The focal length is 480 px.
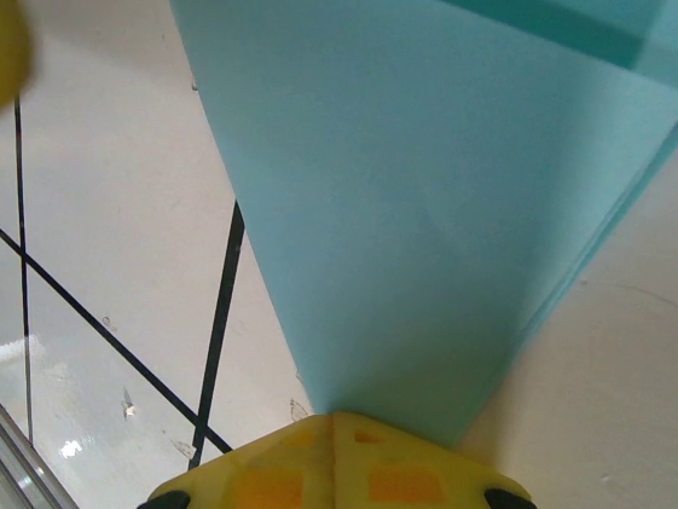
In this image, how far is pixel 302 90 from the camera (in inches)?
3.12

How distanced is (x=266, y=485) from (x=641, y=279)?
0.191 ft

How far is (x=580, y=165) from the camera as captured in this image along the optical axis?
58mm

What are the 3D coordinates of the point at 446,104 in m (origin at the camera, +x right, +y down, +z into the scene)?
(0.015, -0.020, 0.065)

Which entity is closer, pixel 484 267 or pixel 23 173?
pixel 484 267

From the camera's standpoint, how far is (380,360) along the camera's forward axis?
0.083 metres

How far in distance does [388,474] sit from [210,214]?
0.063m

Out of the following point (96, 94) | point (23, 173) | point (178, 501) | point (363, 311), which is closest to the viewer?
point (178, 501)

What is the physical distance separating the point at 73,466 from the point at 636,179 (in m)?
0.210

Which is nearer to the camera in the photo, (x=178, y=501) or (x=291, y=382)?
(x=178, y=501)

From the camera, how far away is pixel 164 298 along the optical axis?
119 millimetres

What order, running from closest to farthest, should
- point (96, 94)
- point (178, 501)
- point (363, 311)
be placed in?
point (178, 501) < point (363, 311) < point (96, 94)

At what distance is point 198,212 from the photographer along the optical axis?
0.342 ft

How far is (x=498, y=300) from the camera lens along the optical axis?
68mm

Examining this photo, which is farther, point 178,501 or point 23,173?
point 23,173

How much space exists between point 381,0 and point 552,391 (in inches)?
2.37

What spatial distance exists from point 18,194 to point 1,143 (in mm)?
18

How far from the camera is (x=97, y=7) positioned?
110 millimetres

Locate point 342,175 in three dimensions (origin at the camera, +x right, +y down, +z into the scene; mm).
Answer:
(1, -13, 79)

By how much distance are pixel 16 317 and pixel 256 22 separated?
16.6 cm

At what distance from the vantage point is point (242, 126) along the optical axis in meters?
0.090

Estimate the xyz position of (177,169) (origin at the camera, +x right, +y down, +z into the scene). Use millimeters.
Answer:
(-36, -19, 106)

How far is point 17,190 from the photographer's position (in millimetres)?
157
